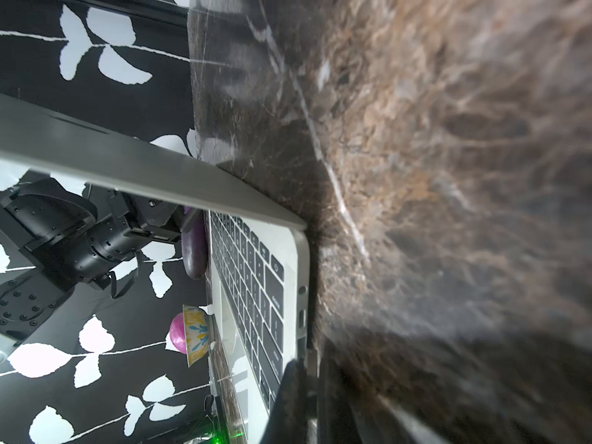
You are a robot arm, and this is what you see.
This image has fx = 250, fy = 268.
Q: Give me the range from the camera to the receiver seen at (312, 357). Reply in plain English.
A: Approximately 11.0 centimeters.
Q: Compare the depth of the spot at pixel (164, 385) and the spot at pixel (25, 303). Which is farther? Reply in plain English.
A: The spot at pixel (164, 385), by depth.
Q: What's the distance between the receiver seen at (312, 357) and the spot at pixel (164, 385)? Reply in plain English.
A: They're about 79.9 centimeters apart.
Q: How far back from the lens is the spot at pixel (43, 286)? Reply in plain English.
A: It's about 30.6 centimeters away.
